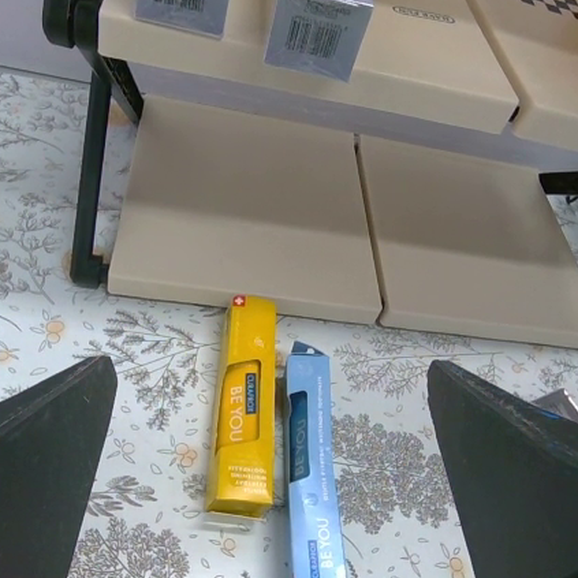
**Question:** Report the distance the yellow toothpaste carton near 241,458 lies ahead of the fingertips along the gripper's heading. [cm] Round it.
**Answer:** 7cm ahead.

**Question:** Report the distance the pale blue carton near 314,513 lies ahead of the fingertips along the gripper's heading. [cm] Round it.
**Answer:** 3cm ahead.

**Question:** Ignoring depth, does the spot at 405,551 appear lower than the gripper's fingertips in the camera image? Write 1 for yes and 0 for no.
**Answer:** 1.

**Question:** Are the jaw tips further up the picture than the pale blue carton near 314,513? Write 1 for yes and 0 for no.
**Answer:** 1.

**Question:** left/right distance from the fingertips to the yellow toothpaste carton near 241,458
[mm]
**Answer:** I'd say 21mm to the left.

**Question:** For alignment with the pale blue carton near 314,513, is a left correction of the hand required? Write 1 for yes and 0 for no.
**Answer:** 0

